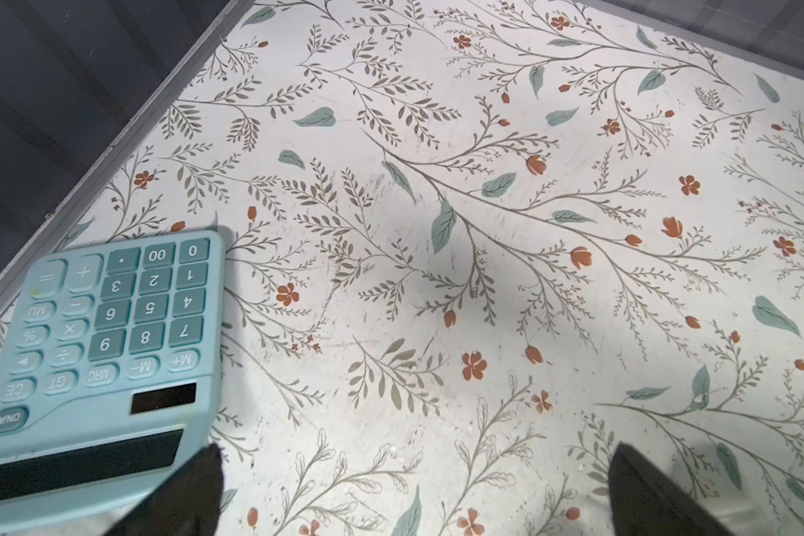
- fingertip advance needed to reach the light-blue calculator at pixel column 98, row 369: 10.2cm
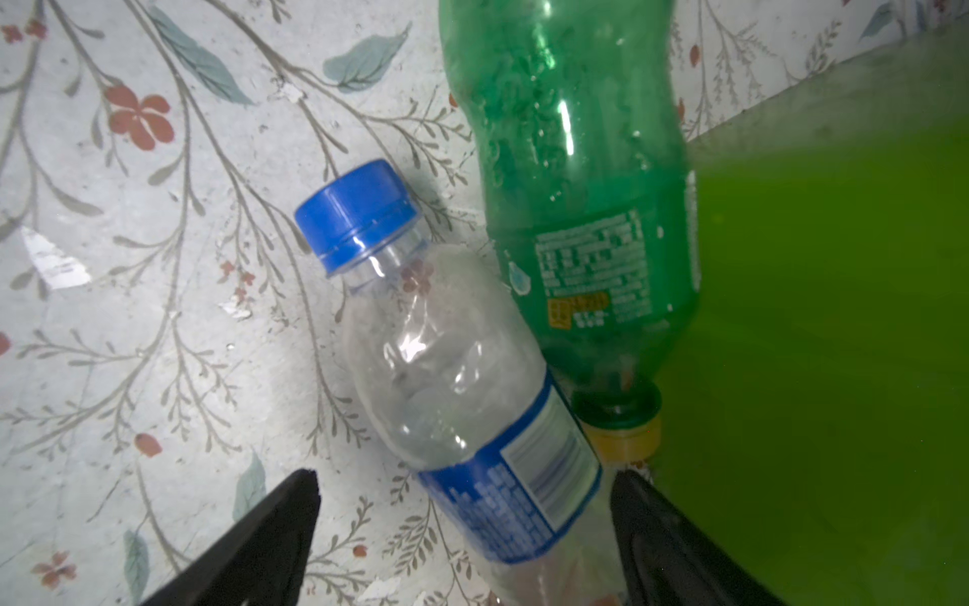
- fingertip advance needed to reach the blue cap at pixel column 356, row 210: 2.0cm
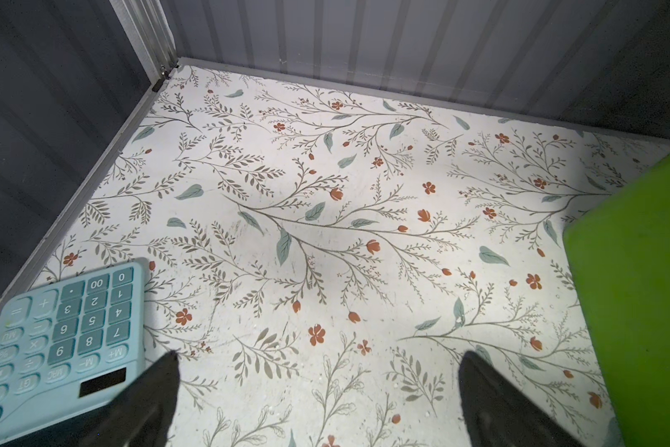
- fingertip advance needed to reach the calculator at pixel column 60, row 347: 10.1cm
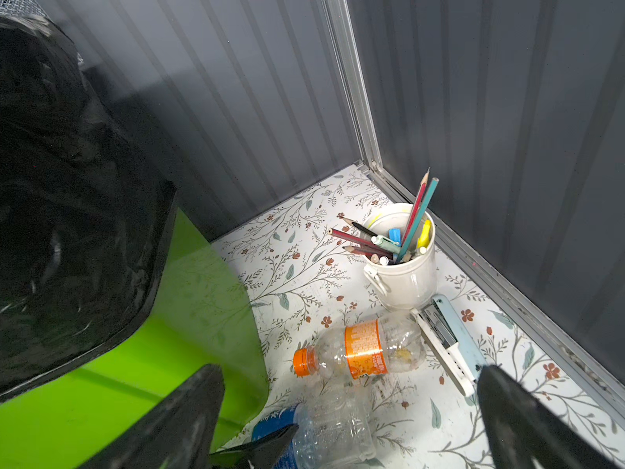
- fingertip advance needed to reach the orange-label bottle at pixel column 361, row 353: 14.3cm
